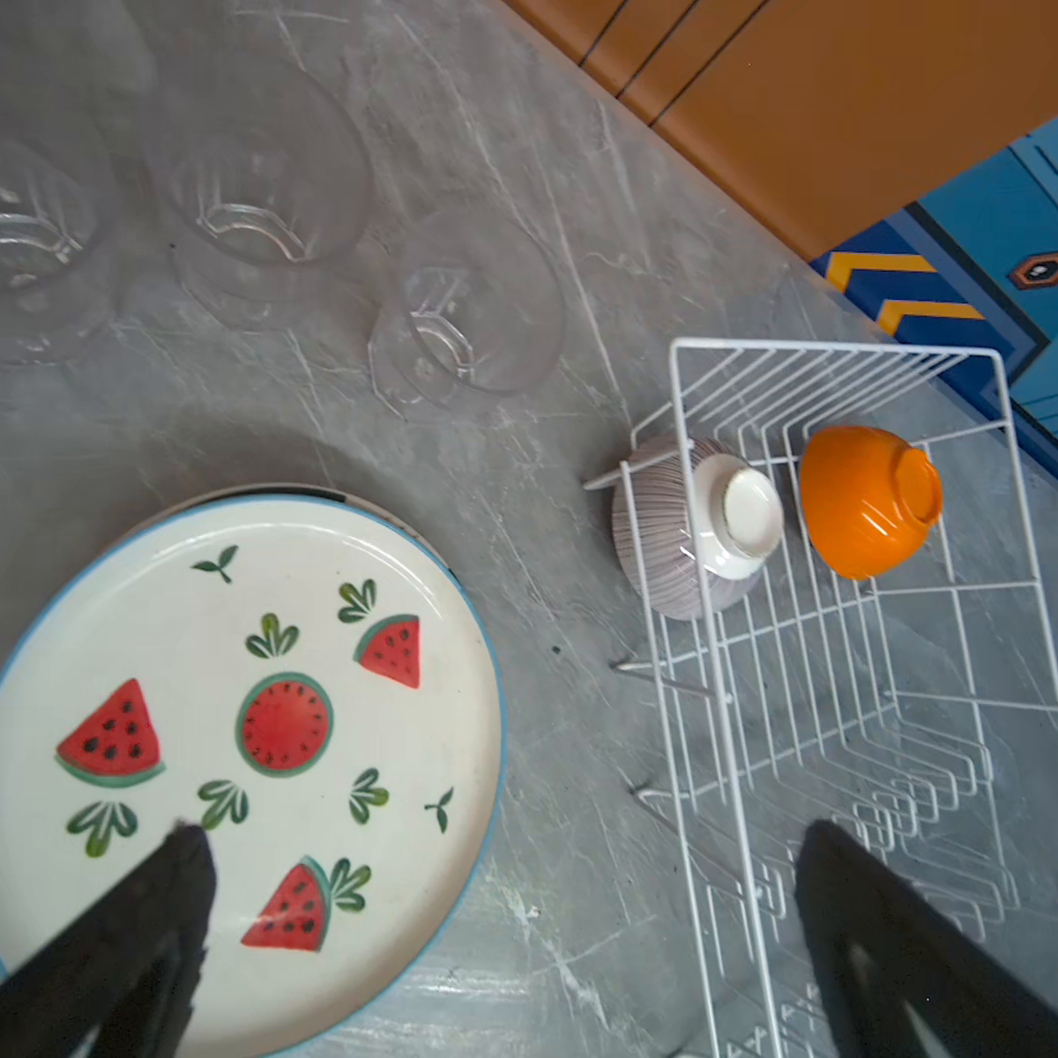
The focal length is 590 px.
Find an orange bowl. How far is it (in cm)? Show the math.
Position in the image: (869, 479)
Endpoints: (867, 427), (876, 575)
Span in pixels = √((876 - 867)² + (575 - 427)²) = 148 px
Actual span ≈ 10.4 cm
Depth = focal length · actual span / span in pixels = 590 · 10.4 / 148 = 41.5 cm
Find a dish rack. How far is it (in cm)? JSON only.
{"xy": [863, 703], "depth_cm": 49.8}
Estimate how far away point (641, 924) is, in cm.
36.9
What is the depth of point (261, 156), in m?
0.319
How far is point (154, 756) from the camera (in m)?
0.234
